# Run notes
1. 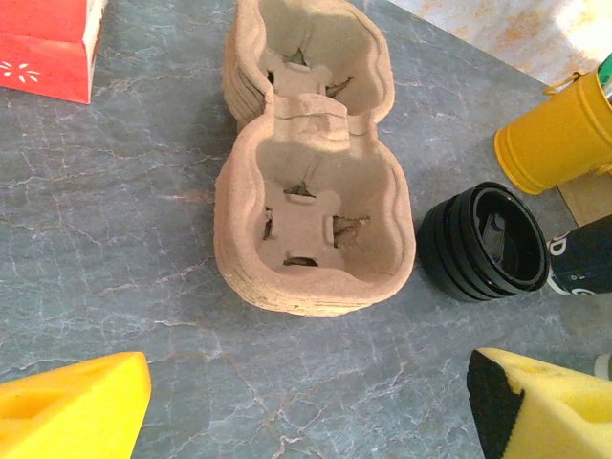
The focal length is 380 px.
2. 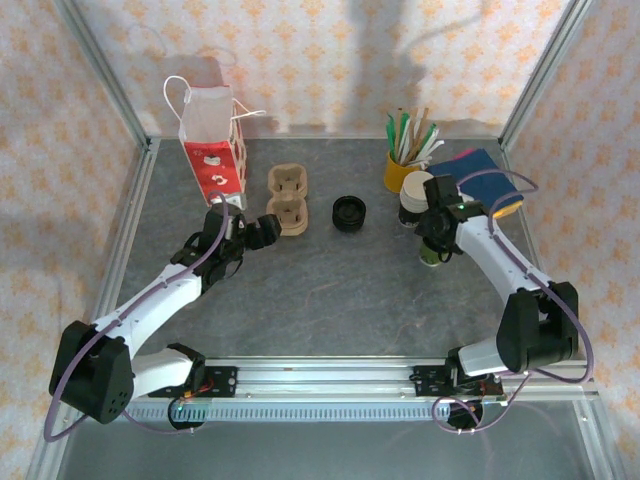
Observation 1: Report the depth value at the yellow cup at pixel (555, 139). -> Approximately 39.0 cm.
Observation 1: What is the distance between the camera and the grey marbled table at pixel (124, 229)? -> Approximately 22.4 cm.
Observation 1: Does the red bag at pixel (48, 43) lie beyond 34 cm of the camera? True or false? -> False.
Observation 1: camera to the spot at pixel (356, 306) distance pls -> Approximately 19.7 cm.
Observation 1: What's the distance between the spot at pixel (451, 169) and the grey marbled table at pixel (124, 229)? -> Approximately 31.9 cm.
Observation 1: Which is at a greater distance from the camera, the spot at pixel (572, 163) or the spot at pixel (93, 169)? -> The spot at pixel (572, 163).
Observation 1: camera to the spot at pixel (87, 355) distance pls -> Approximately 19.4 cm.
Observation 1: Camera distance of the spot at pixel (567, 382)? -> Approximately 7.0 cm.
